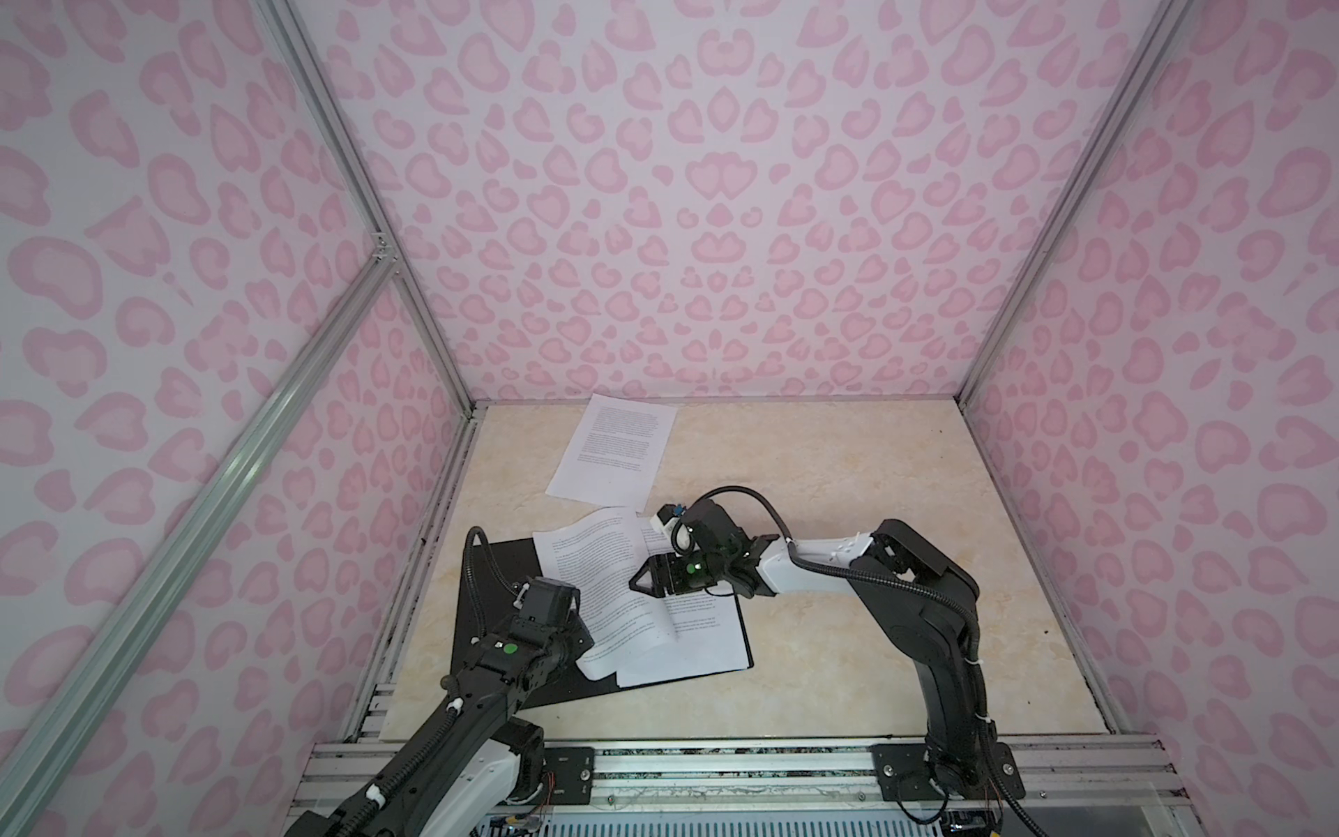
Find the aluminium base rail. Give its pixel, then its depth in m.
(630, 775), 0.763 m
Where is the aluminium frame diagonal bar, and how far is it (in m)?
(165, 580), 0.525 m
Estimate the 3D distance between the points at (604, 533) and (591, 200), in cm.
60.1
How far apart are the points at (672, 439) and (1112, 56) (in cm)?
94.1
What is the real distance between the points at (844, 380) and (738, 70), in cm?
68.0
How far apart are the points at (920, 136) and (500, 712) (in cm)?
101.6
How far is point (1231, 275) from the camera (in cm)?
66.2
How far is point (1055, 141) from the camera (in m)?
0.84
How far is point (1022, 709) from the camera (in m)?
0.81
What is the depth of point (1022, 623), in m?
0.89
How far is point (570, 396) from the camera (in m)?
1.26
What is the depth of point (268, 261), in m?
0.70
